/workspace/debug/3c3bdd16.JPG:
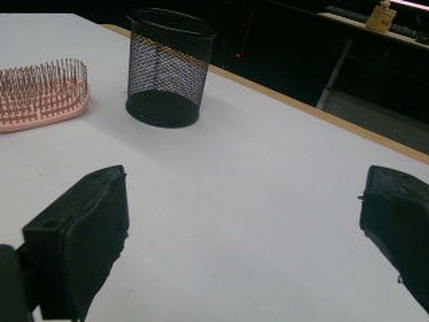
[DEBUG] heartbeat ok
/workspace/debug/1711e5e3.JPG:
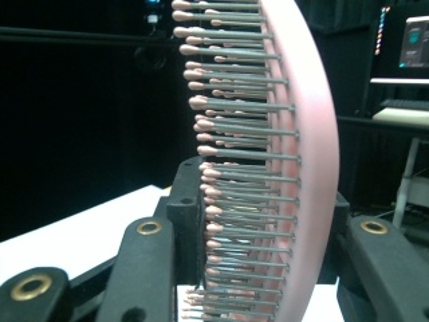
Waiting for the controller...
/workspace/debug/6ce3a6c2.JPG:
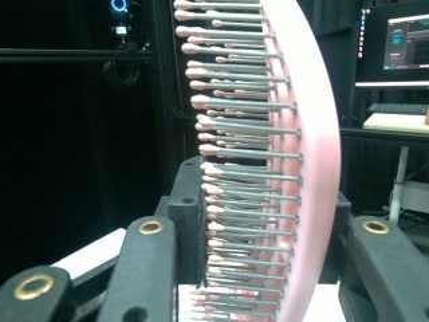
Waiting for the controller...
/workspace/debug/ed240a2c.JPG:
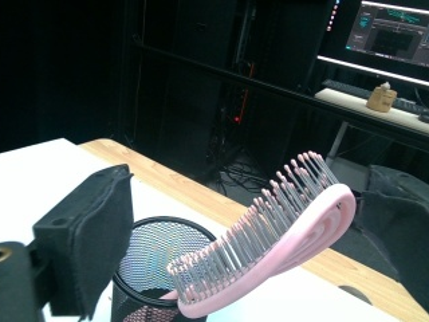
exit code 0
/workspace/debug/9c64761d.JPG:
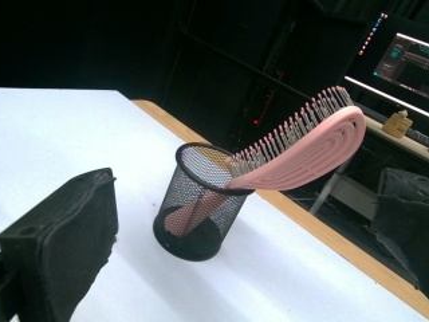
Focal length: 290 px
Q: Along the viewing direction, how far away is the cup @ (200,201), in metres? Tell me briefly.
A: Roughly 0.277 meters.
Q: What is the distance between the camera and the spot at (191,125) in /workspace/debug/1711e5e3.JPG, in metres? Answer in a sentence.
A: The camera is 1.485 meters from the spot at (191,125) in /workspace/debug/1711e5e3.JPG.
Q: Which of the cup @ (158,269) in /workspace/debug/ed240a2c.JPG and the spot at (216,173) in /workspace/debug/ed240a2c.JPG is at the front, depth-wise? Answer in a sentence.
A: The cup @ (158,269) in /workspace/debug/ed240a2c.JPG is nearer.
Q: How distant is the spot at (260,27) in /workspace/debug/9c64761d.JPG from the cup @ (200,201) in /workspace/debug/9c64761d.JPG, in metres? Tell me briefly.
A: approx 1.424 meters
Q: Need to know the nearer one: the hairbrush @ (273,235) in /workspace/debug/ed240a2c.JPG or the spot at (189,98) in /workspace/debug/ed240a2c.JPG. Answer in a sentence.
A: It's the hairbrush @ (273,235) in /workspace/debug/ed240a2c.JPG.
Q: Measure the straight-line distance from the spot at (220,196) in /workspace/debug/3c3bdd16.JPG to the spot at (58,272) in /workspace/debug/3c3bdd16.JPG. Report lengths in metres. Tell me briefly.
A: About 0.183 meters apart.
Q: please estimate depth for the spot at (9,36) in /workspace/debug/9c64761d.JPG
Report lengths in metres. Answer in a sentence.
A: It's roughly 1.042 meters from the lens.
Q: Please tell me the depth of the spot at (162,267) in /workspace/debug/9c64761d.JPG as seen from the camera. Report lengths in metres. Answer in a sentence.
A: The depth is 0.292 meters.
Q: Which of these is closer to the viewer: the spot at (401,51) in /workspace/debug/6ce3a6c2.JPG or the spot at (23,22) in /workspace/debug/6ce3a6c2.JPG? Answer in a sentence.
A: That's the spot at (23,22) in /workspace/debug/6ce3a6c2.JPG.
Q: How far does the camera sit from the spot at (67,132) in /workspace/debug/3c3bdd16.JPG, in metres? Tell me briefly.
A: Roughly 0.264 meters from the viewpoint.
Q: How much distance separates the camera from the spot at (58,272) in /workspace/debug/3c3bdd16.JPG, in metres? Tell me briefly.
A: 0.061 meters from the camera.
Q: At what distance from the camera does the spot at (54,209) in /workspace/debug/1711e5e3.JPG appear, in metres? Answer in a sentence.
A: It's about 1.229 meters away.
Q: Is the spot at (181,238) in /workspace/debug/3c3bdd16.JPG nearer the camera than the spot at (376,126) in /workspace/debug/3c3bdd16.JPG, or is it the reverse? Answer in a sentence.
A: The spot at (181,238) in /workspace/debug/3c3bdd16.JPG is closest.
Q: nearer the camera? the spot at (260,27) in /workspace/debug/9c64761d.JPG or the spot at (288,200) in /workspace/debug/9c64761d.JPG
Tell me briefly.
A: Should be the spot at (288,200) in /workspace/debug/9c64761d.JPG.
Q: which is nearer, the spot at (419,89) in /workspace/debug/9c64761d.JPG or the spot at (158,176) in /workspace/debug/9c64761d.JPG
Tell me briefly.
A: The spot at (158,176) in /workspace/debug/9c64761d.JPG, it seems.
